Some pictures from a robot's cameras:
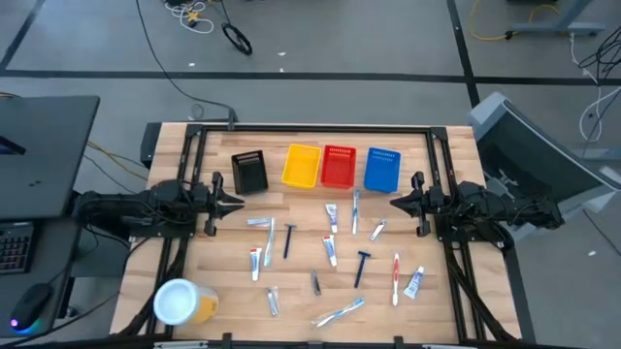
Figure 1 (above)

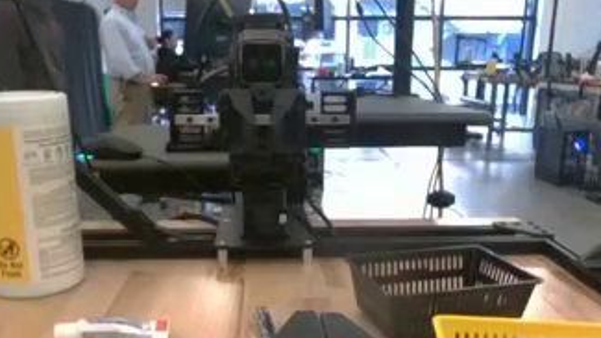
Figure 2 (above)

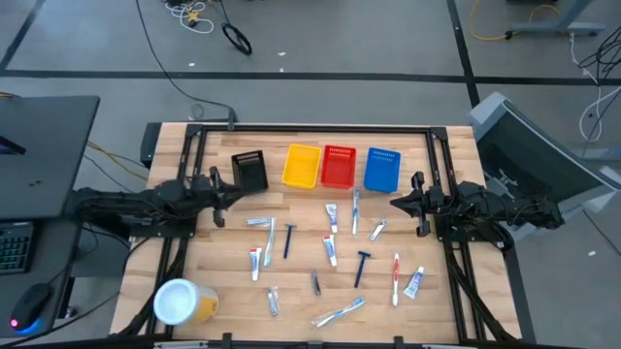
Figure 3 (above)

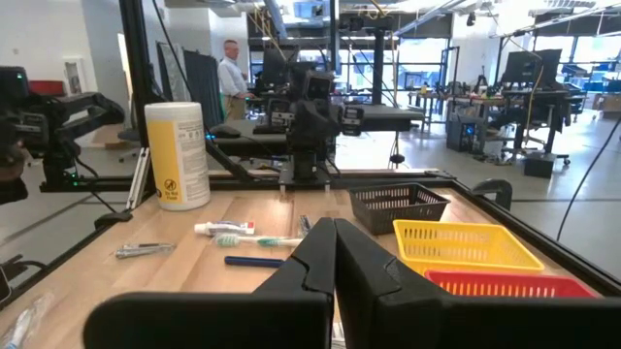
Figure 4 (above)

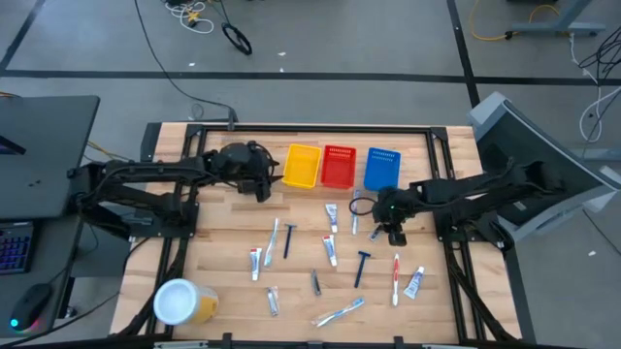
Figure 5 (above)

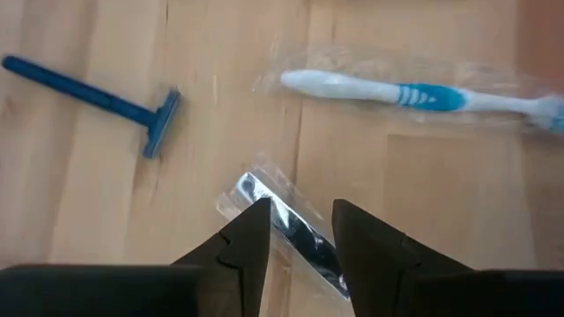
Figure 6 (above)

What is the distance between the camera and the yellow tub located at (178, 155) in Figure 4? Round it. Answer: 24 in.
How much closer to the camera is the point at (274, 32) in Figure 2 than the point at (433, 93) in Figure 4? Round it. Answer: 162 in.
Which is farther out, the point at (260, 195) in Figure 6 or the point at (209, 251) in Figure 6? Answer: The point at (260, 195) in Figure 6.
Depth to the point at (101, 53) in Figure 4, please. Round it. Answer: 172 in.
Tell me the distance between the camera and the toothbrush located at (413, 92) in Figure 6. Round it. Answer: 6 in.
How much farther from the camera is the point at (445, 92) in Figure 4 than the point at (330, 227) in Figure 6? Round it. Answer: 181 in.
